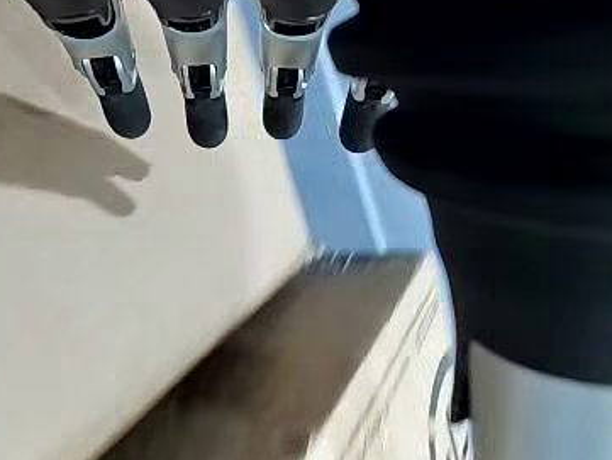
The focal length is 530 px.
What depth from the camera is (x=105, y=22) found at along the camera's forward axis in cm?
10.8

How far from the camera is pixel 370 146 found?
15.1cm

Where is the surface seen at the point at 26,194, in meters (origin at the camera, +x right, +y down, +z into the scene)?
(-0.067, -0.009, 0.120)

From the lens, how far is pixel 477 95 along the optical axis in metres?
0.059

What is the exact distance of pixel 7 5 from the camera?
0.390 feet

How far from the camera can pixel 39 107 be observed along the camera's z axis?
0.126 metres

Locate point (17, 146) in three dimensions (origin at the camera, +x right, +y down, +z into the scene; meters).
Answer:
(-0.068, -0.020, 0.119)

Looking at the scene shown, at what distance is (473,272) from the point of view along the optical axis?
0.225 ft

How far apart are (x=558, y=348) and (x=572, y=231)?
0.051 ft

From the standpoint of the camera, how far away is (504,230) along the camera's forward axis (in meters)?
0.064

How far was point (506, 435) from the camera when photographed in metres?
0.072

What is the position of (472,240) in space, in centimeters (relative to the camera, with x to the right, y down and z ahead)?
(2.0, 0.1, 6.7)

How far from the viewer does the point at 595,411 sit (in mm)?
66
